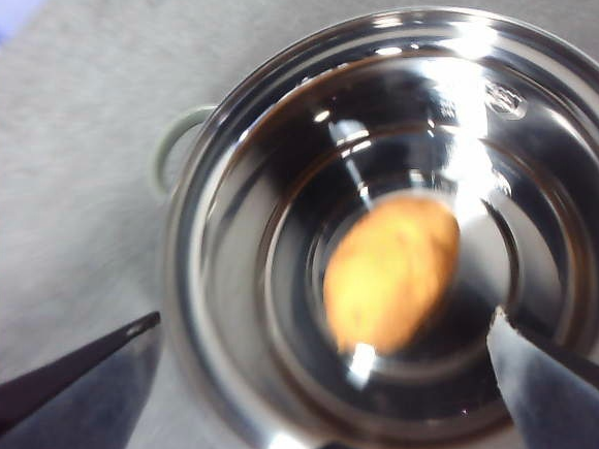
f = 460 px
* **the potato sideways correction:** right: 1.3 in
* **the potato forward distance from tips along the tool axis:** 3.8 in
